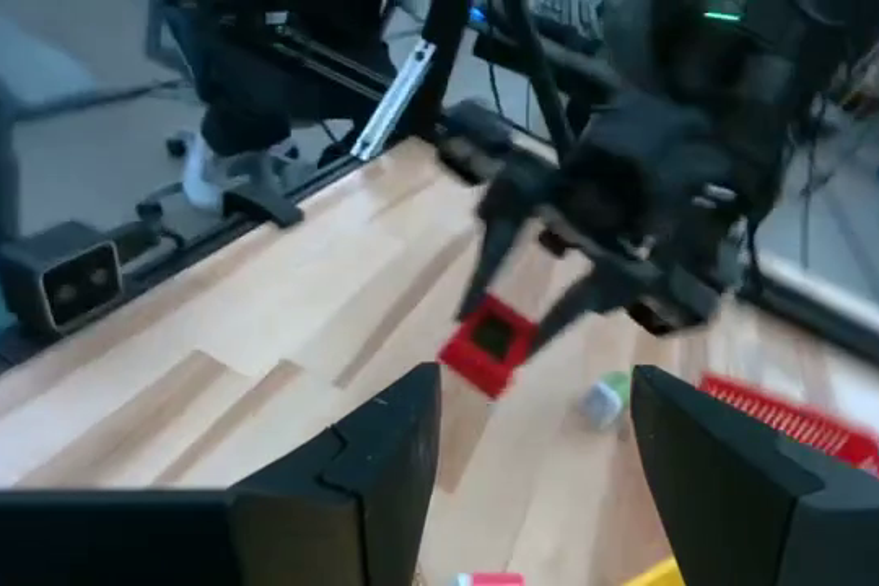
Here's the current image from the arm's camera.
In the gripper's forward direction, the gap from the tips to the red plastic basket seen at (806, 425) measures 24.0 cm.
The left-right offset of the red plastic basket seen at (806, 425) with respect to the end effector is 22.7 cm right.
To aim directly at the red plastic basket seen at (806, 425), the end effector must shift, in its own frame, down.
